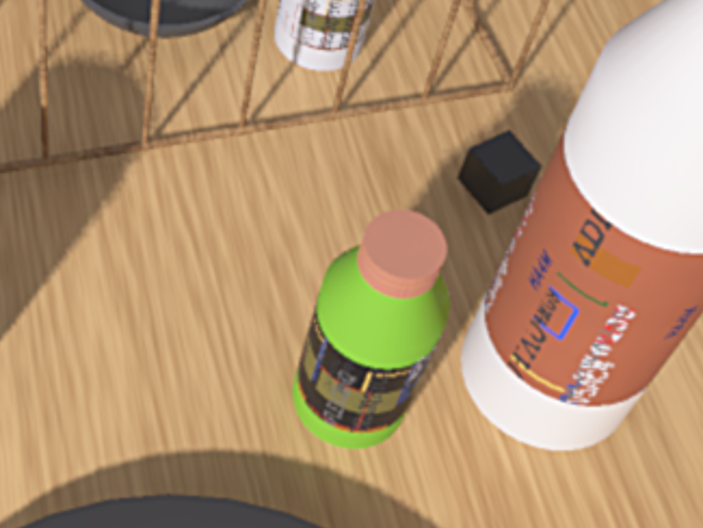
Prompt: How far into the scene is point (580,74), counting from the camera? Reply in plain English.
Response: 70.5 cm, roughly.

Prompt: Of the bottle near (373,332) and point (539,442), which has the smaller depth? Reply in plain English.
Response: The bottle near (373,332) is nearer the lens.

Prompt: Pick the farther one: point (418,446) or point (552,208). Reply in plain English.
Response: The farther one is point (418,446).

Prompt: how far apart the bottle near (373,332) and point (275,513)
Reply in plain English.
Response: approx 8.3 cm

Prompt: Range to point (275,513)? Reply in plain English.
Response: Estimated at 51.5 cm.

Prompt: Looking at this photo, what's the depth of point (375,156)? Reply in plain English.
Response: About 65.1 cm.

